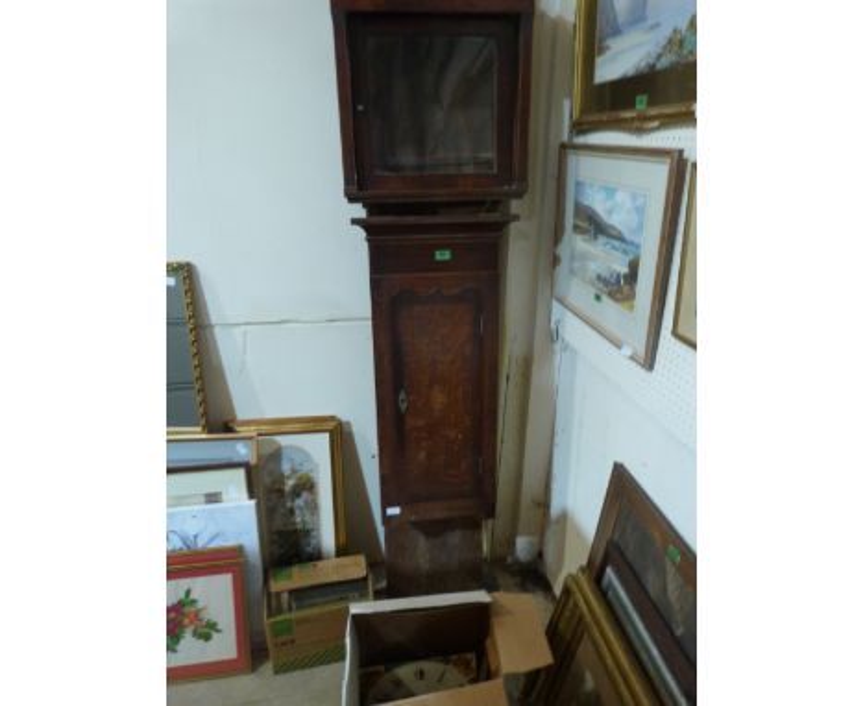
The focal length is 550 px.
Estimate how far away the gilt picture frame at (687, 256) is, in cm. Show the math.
Edge pixels: (690, 163), (690, 347)
Actual size ≈ 31.5 cm
Size in the image = 347 − 163 = 184 px
Distance from the camera = focal length × actual size ÷ size in the image = 550 × 31.5 ÷ 184 = 94.2 cm
